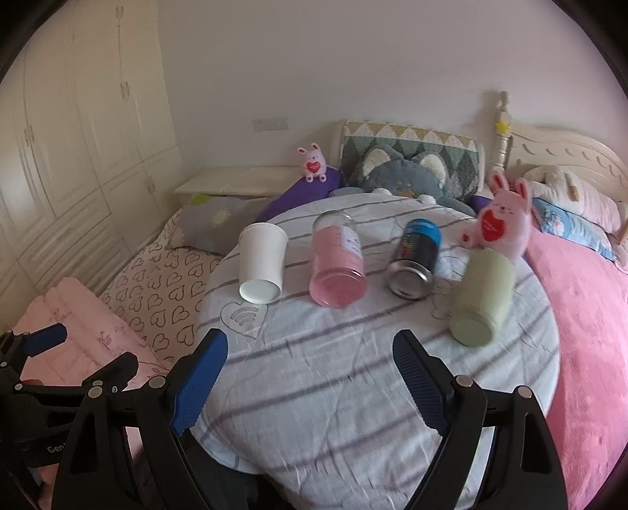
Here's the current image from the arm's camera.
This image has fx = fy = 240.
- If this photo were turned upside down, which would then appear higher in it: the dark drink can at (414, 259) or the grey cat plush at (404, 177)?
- the dark drink can
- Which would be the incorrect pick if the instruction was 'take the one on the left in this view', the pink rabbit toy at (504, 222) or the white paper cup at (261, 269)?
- the pink rabbit toy
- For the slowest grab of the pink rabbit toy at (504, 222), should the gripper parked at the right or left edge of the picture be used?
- left
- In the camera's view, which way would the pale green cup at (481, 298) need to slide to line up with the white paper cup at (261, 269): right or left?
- left
